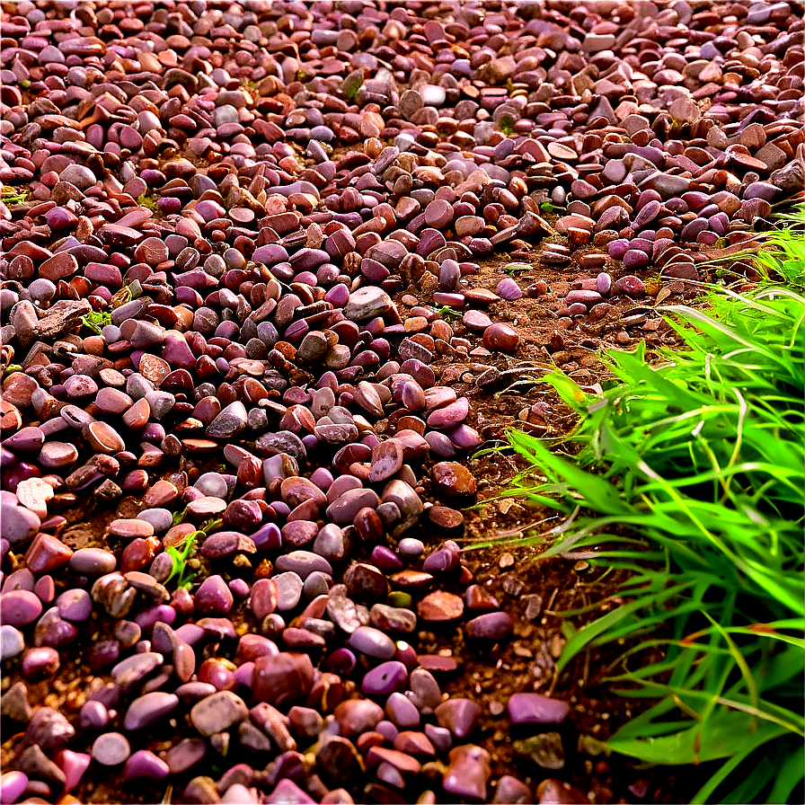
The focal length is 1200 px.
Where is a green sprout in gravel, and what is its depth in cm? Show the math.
Pixel: (182, 561)
Opposite edges: (177, 588), (189, 534)
Size in the image = sqrt((189 - 177)^2 + (588 - 534)^2) = 55 px
True size ≈ 4.0 cm
Depth = focal length * true size / size in the image = 1200 * 4.0 / 55 = 87.3 cm
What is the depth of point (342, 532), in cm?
88.4
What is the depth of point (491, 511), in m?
0.915
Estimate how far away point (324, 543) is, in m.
0.878
